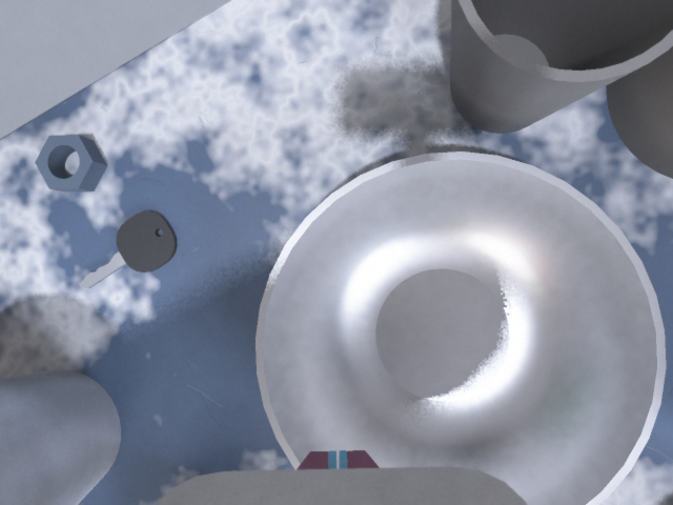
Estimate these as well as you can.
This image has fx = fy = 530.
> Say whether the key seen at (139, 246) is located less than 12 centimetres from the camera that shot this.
No.
